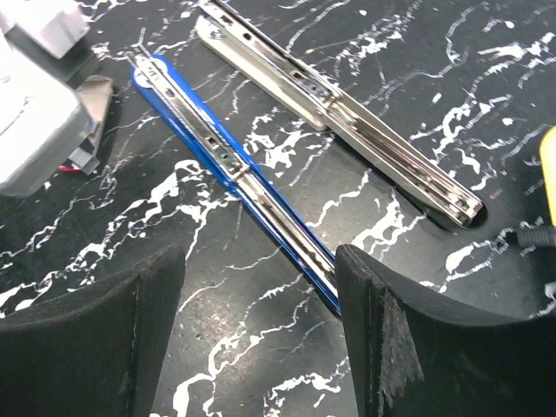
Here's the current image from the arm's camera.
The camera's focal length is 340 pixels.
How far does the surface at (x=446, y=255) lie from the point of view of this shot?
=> 0.261 metres
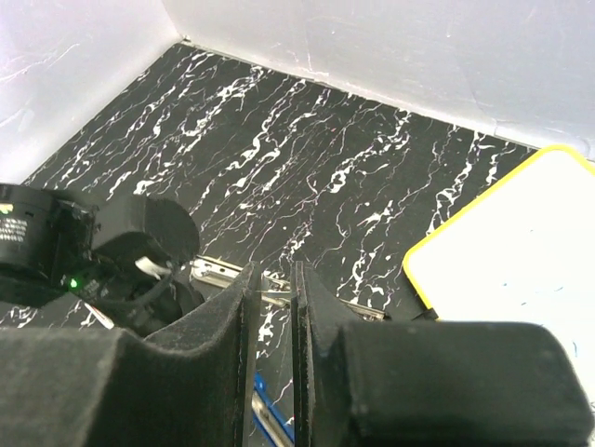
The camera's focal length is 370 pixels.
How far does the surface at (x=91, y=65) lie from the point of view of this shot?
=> 0.770 metres
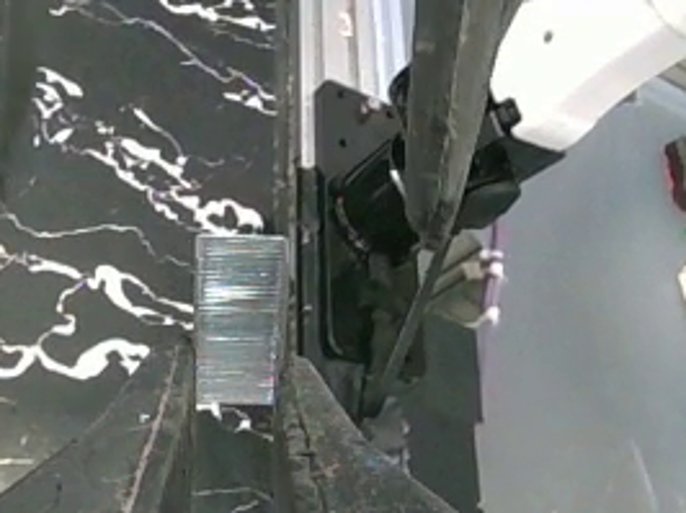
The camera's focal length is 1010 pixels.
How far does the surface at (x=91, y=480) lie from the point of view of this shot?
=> 0.091 metres
